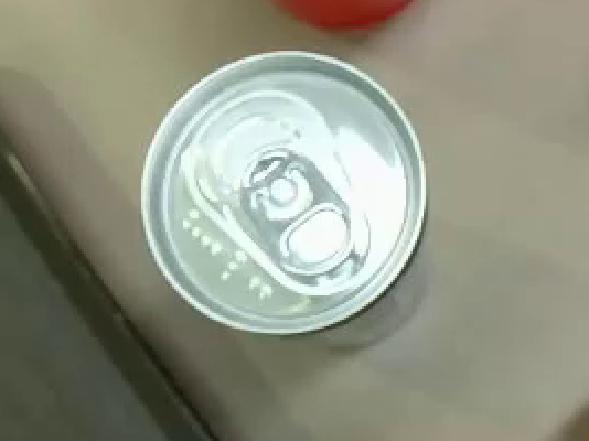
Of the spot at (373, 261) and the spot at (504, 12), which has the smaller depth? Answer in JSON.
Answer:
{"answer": "spot at (373, 261)"}
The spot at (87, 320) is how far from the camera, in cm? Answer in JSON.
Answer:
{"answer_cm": 24.3}
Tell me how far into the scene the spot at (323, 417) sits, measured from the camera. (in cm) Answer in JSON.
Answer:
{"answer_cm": 24.3}
